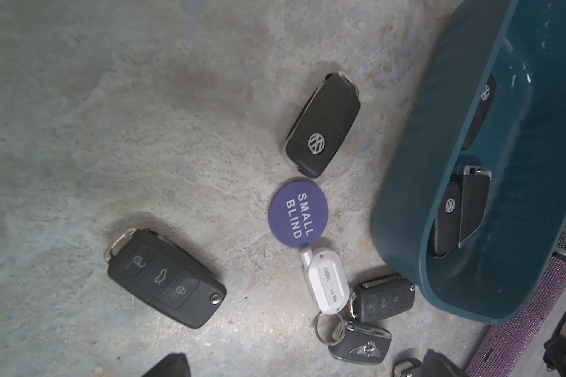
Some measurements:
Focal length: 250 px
To keep the black flip fob at column 165, row 273 from colliding with the winged-badge fob at column 362, row 343, which sideways direction in the image should it not be moved, left or right?

right

If the black flip fob at column 165, row 273 tows the purple disc behind it, which way is the pair heading in the image, right or left?

left

With image rows numbered from the top starting at zero, is the row number of the winged-badge fob at column 362, row 343 smaller than that of the black flip fob at column 165, row 273?

no

